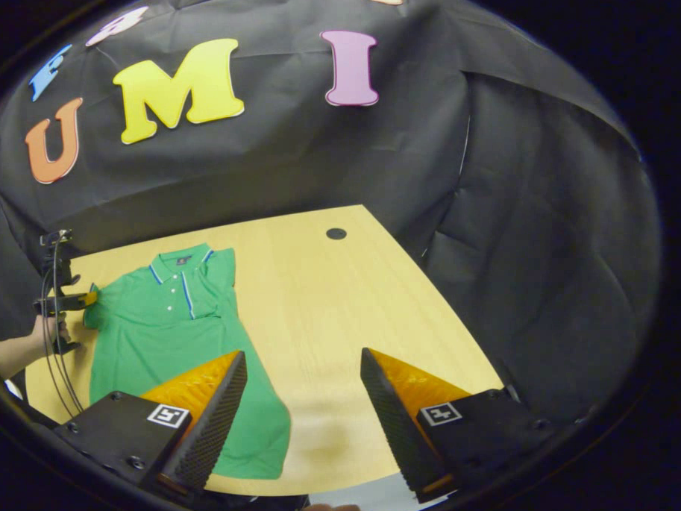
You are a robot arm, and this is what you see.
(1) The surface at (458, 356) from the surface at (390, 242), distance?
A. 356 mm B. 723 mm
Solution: A
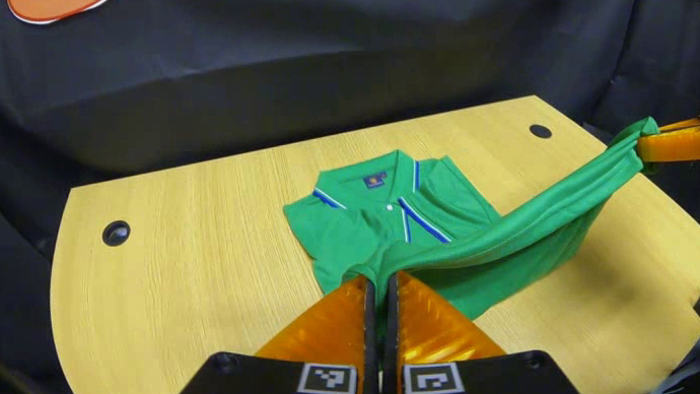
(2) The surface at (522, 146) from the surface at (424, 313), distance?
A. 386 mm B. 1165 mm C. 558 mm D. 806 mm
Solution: C
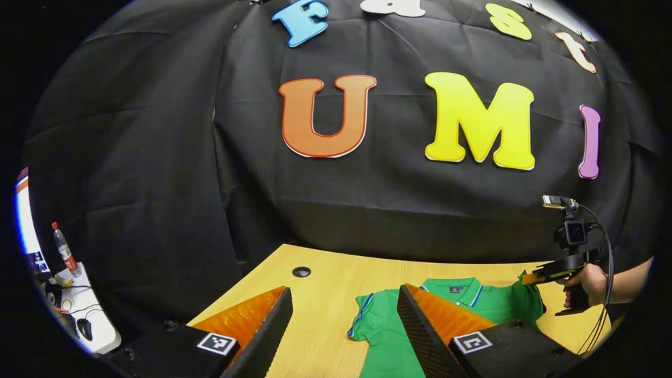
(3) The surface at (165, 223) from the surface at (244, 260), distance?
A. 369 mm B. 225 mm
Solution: A
